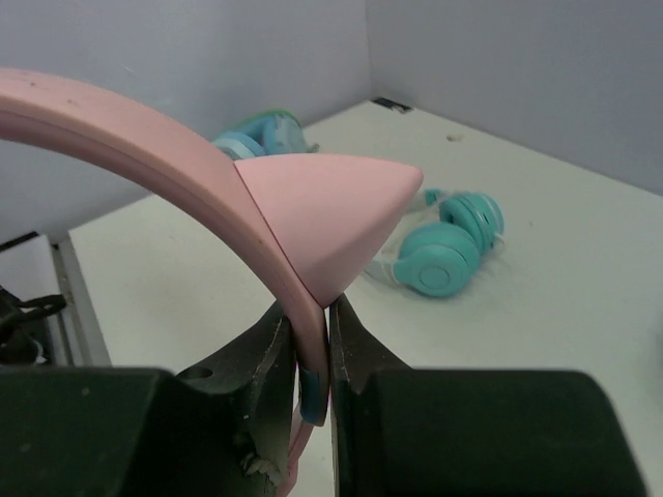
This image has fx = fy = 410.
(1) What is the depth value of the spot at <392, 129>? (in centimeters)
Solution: approximately 80.0 centimeters
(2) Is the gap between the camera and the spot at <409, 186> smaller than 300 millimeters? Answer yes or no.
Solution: yes
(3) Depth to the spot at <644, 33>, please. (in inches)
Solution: approximately 19.1 inches
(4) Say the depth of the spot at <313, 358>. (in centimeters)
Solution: approximately 11.4 centimeters
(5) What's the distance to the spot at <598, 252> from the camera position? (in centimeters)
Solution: approximately 48.9 centimeters
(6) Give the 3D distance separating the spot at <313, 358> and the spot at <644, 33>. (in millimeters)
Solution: approximately 611 millimeters
